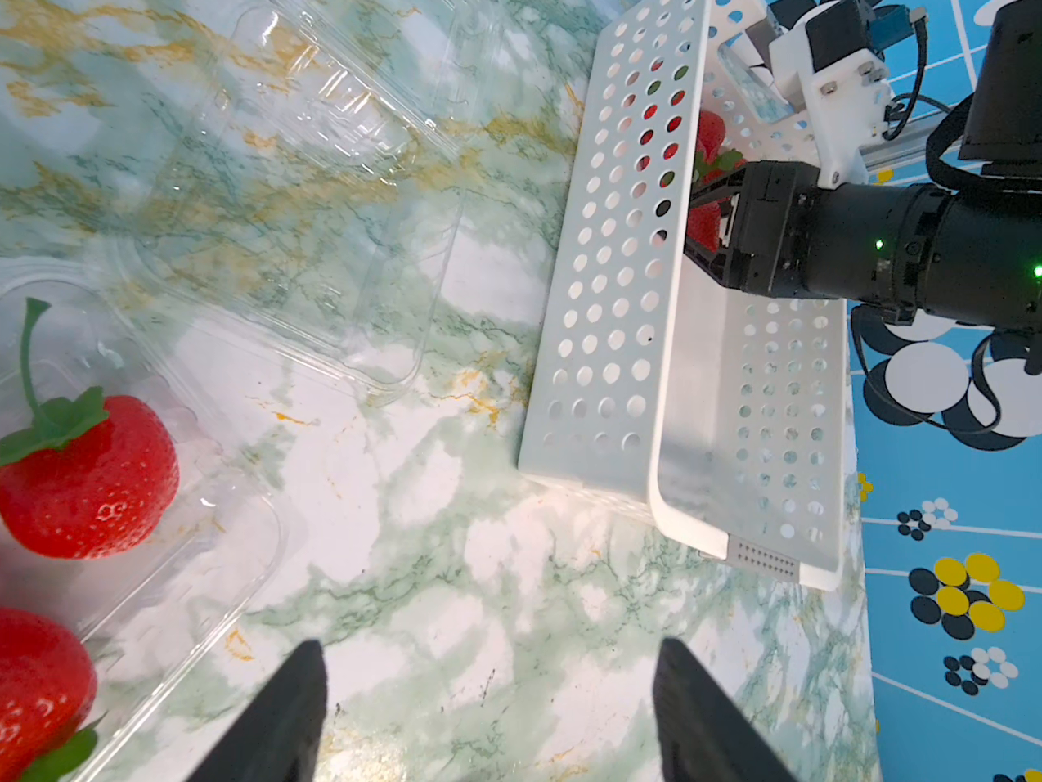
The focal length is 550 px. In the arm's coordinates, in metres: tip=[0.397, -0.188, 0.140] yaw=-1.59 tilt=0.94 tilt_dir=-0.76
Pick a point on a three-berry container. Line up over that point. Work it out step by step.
Three-berry container: pixel (229, 509)
Where the gripper would land: (232, 568)
Offset right in the picture ~ -0.002 m
Offset up in the picture ~ 0.018 m
Picture right, in the arm's axes = (cos(yaw), sin(yaw)) = (cos(-1.59), sin(-1.59)) = (-0.019, -1.000)
Picture up, in the arm's axes = (-sin(yaw), cos(yaw)) = (1.000, -0.019)
Move = offset right * picture right + offset up * picture up = -0.002 * (-0.019, -1.000) + 0.018 * (1.000, -0.019) = (0.018, 0.002) m
Goal = tip + move = (0.397, -0.188) + (0.018, 0.002) = (0.415, -0.186) m
Length of the move = sqrt(0.018**2 + 0.002**2) = 0.018 m
Lined up already (within 0.02 m)? 0.018 < 0.02, so yes
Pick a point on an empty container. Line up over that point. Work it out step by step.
Empty container: pixel (314, 236)
Where the gripper would land: (232, 568)
Offset right in the picture ~ 0.021 m
Offset up in the picture ~ 0.113 m
Picture right, in the arm's axes = (cos(yaw), sin(yaw)) = (cos(-1.59), sin(-1.59)) = (-0.019, -1.000)
Picture up, in the arm's axes = (-sin(yaw), cos(yaw)) = (1.000, -0.019)
Move = offset right * picture right + offset up * picture up = 0.021 * (-0.019, -1.000) + 0.113 * (1.000, -0.019) = (0.113, -0.023) m
Goal = tip + move = (0.397, -0.188) + (0.113, -0.023) = (0.510, -0.211) m
Length of the move = sqrt(0.113**2 + (-0.023)**2) = 0.115 m
Lined up already (within 0.02 m)? 0.115 >= 0.02, so no
